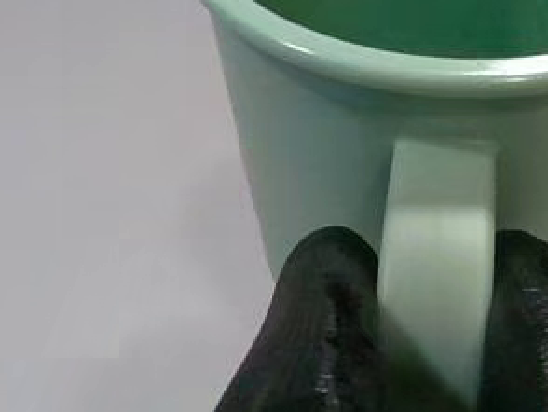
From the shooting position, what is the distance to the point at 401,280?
0.252ft

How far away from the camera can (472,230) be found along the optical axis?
7.7cm

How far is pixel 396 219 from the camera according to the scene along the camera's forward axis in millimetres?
80

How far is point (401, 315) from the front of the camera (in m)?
0.08

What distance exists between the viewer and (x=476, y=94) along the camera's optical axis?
7.7 cm

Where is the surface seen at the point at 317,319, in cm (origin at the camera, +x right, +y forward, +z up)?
(0.4, 7.1, -1.1)

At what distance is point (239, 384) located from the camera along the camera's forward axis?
2.70 inches

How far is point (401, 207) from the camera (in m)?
0.08

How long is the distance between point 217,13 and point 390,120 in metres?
0.03

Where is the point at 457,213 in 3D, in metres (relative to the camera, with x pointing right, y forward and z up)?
(0.019, 0.078, -0.001)

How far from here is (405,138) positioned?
85mm

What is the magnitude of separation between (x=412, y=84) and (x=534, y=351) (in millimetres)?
30

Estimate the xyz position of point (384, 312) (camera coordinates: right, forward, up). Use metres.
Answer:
(0.011, 0.077, -0.011)

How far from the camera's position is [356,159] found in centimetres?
9.3
